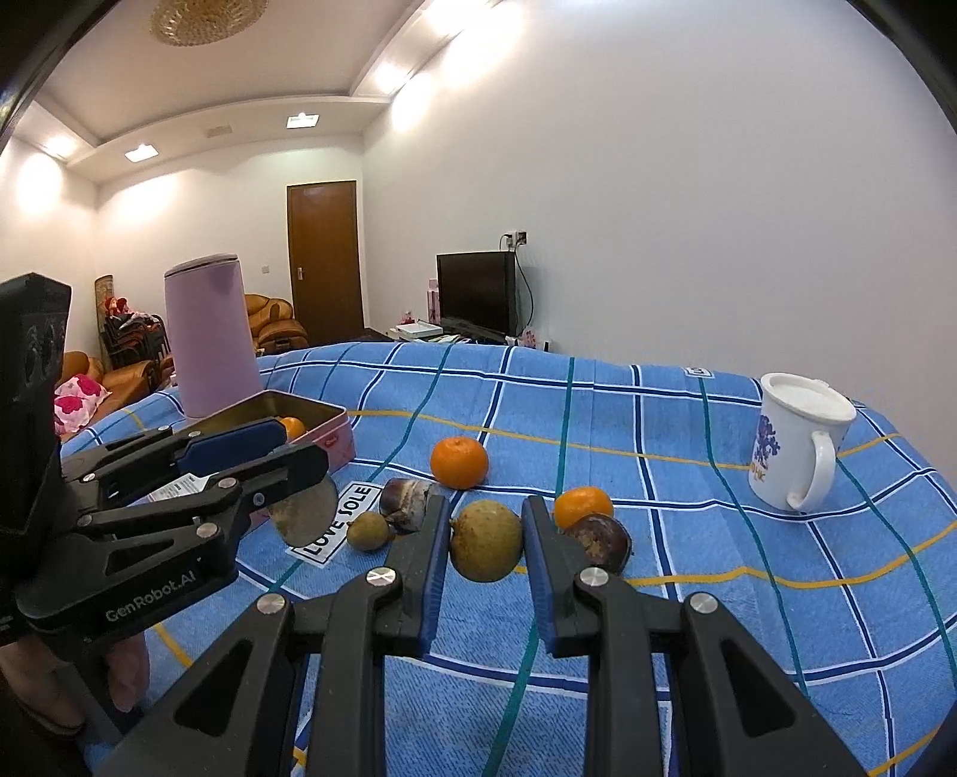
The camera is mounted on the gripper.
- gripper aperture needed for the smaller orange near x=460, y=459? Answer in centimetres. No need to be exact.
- 5 centimetres
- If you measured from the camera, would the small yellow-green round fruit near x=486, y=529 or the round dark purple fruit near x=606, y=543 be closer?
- the small yellow-green round fruit
